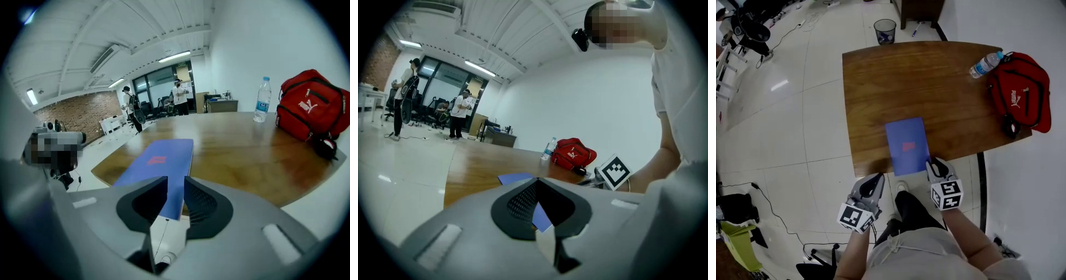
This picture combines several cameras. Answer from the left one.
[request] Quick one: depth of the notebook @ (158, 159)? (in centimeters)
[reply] Looking through the camera, the notebook @ (158, 159) is about 20.8 cm away.
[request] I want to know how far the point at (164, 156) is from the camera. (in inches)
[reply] The point at (164, 156) is at a depth of 8.5 in.
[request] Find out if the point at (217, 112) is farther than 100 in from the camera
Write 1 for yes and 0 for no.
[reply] 0
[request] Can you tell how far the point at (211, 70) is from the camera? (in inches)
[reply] The camera sees the point at (211, 70) at a depth of 95.3 in.
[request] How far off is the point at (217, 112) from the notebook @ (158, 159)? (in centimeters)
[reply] The direct distance between the notebook @ (158, 159) and the point at (217, 112) works out to 146.1 cm.
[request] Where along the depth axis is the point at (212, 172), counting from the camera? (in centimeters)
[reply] The point at (212, 172) is at a depth of 14.9 cm.
